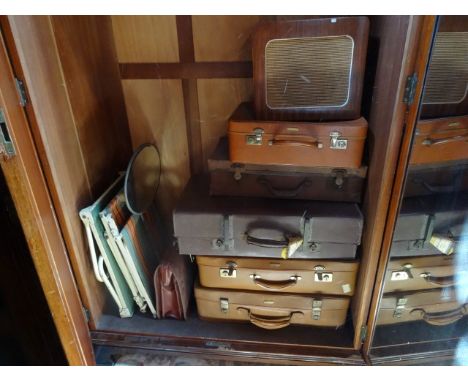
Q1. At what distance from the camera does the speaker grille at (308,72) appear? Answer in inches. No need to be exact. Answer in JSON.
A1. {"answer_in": 62}

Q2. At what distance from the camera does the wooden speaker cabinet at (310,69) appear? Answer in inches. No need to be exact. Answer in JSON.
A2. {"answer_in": 62}

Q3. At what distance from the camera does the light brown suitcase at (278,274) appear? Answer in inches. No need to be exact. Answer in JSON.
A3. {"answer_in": 70}

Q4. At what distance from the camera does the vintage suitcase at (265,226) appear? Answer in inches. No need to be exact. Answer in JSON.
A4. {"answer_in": 66}

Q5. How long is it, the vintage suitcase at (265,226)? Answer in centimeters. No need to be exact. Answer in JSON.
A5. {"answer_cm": 65}

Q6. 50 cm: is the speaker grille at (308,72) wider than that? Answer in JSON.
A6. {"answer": false}

